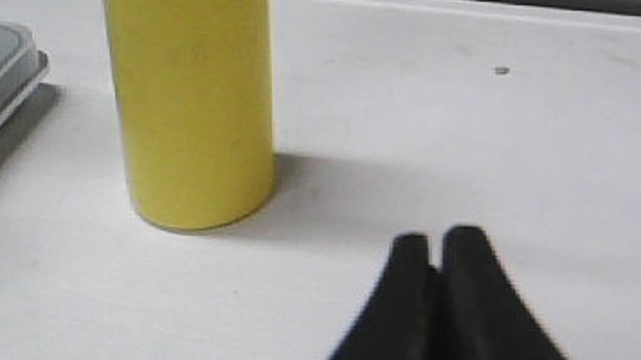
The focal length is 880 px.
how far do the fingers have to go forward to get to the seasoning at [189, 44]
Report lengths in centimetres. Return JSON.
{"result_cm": 20.6}
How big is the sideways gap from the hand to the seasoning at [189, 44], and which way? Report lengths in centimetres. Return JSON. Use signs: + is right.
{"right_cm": -9.5}
